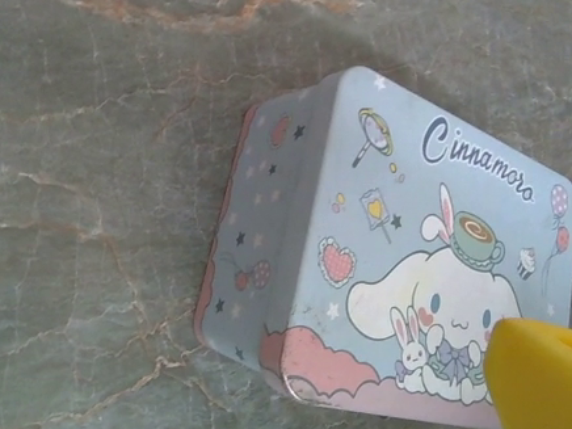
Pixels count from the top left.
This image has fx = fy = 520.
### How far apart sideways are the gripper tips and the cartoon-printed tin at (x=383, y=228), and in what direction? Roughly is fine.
My estimate is 6 centimetres to the right.

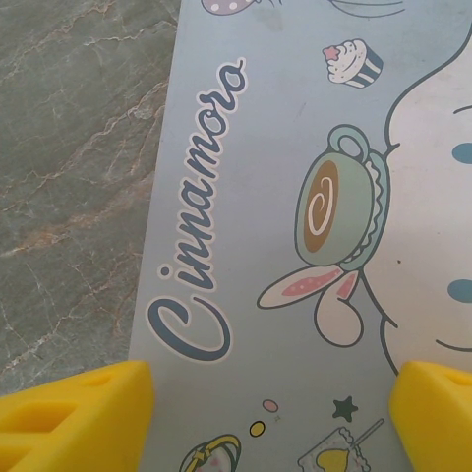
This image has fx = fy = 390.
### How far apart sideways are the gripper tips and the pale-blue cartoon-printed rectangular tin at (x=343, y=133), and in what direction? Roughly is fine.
My estimate is 3 centimetres to the right.

